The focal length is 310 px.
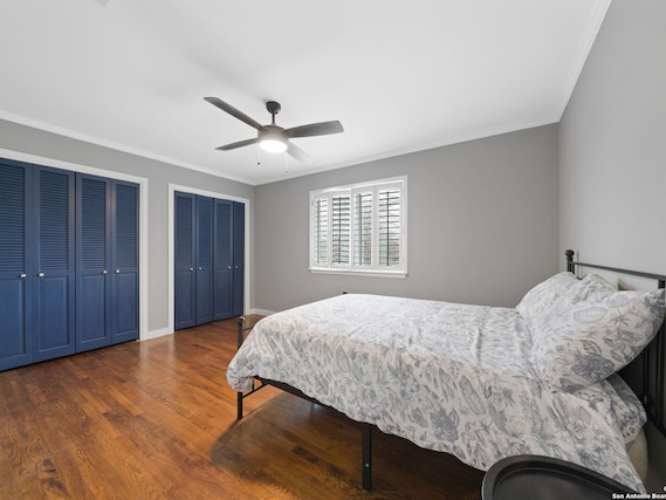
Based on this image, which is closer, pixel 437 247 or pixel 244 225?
pixel 437 247

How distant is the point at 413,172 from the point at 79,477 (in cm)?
390

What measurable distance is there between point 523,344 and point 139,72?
3.19m

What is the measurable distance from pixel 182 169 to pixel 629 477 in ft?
16.7

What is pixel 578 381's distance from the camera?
125cm

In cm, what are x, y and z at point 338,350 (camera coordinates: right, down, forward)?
(4, 60, 186)

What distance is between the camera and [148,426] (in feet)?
7.22

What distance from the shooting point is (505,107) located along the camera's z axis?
283 centimetres

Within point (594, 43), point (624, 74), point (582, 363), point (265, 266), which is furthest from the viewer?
point (265, 266)

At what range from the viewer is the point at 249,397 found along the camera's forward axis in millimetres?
2571

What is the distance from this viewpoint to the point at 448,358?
1.56m

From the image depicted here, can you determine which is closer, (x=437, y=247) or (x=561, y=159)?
(x=561, y=159)

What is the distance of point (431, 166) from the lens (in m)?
3.74

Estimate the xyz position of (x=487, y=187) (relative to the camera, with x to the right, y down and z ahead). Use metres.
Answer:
(1.68, -0.67, 3.37)

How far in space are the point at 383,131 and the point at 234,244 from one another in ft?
10.3

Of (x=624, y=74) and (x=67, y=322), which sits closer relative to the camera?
(x=624, y=74)

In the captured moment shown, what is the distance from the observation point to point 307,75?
2.40 metres

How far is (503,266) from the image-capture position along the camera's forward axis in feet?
10.8

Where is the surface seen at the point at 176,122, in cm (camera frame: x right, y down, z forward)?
(-158, -129, 321)

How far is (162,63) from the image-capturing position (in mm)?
2286

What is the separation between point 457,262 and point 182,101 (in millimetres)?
3212

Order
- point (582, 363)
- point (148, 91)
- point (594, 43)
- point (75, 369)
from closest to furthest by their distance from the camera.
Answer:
point (582, 363)
point (594, 43)
point (148, 91)
point (75, 369)

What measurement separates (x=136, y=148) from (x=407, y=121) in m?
3.29
